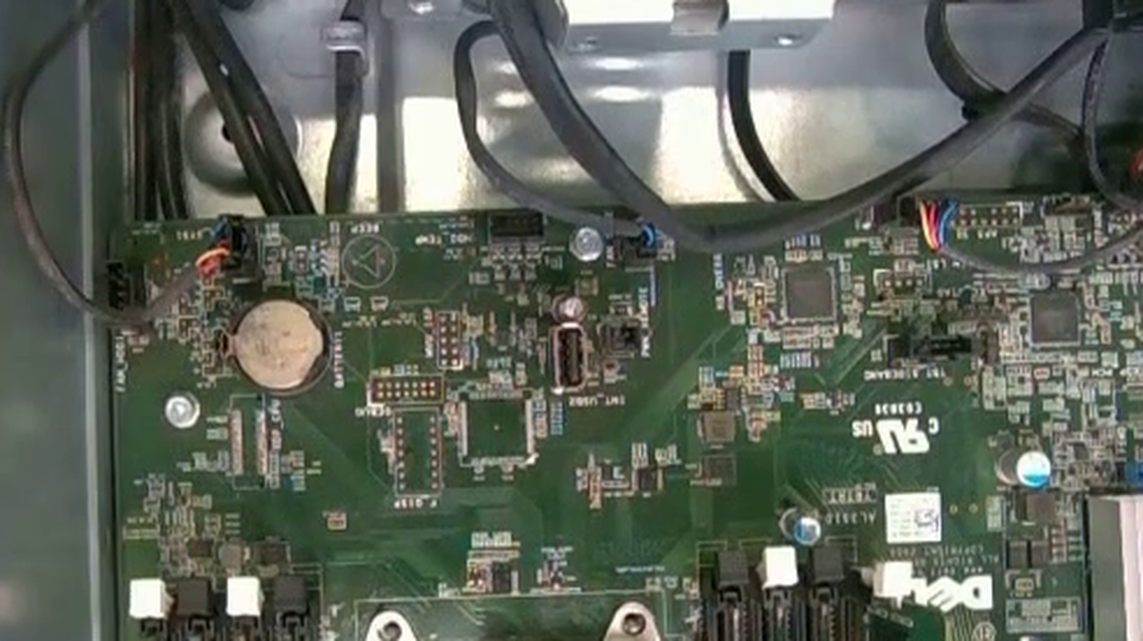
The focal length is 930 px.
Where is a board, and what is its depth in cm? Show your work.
Location: (537, 435)
Endpoints: (118, 547), (1085, 539)
Span in the image = √((1085 − 118)² + (547 − 539)²) = 967 px
Physical span ≈ 22.5 cm
Distance from the camera = focal length × physical span / span in the image = 930 × 22.5 / 967 = 21.6 cm
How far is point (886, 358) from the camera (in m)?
0.214
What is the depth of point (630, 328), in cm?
20.9
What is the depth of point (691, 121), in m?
0.228
